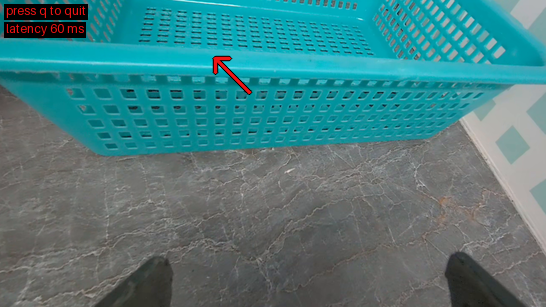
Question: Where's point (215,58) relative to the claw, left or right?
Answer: Left.

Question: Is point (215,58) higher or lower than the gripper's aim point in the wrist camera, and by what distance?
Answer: Up 5.6 centimeters.

